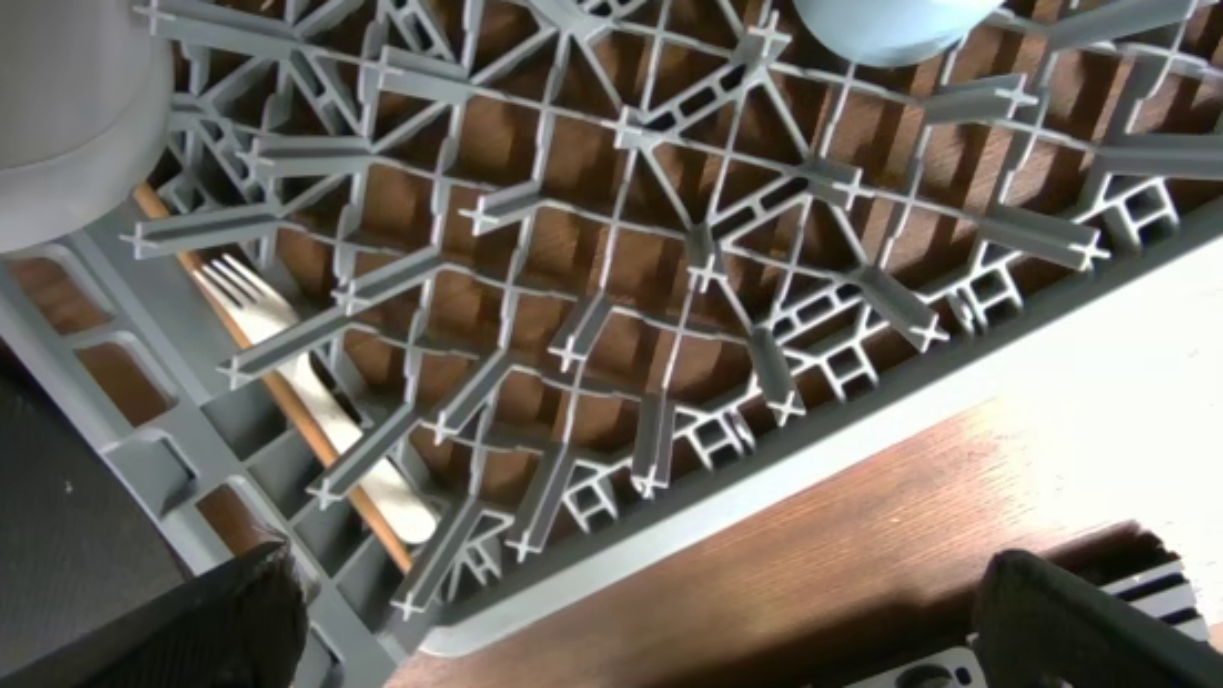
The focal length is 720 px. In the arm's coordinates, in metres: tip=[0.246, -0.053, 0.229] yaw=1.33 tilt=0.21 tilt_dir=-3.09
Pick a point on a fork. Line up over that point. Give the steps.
Fork: at (249, 289)
Spot straight below the gripper: (678, 278)
Offset right in the image: about -0.189 m
Offset up in the image: about -0.003 m
Image right, in the arm's axes = (cos(yaw), sin(yaw)) = (cos(1.33), sin(1.33)) = (0.238, 0.971)
Image up, in the arm's axes = (-sin(yaw), cos(yaw)) = (-0.971, 0.238)
Move = offset right * image right + offset up * image up = -0.189 * (0.238, 0.971) + (-0.003) * (-0.971, 0.238) = (-0.042, -0.184) m
Goal = tip + move = (0.246, -0.053) + (-0.042, -0.184) = (0.204, -0.237) m
Length of the move = sqrt((-0.042)^2 + (-0.184)^2) = 0.189 m
Already lined up (within 0.02 m)? 0.189 >= 0.02, so no
